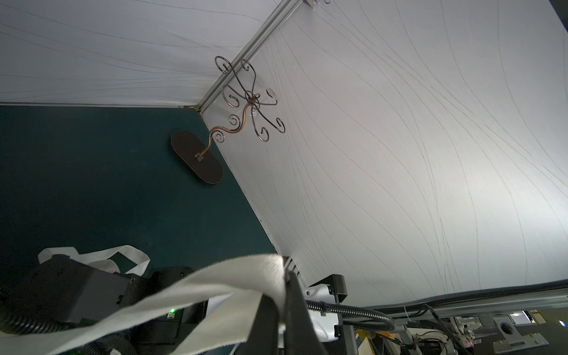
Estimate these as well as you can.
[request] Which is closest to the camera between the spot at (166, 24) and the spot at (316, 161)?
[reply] the spot at (166, 24)
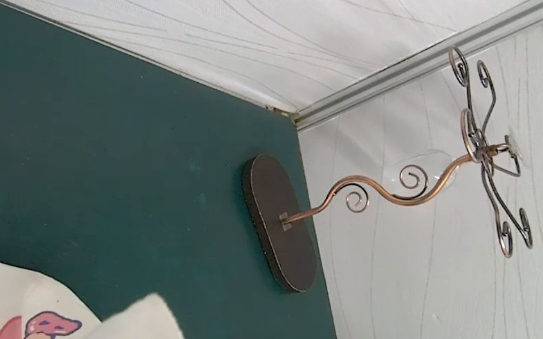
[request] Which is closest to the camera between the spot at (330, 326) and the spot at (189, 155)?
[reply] the spot at (189, 155)
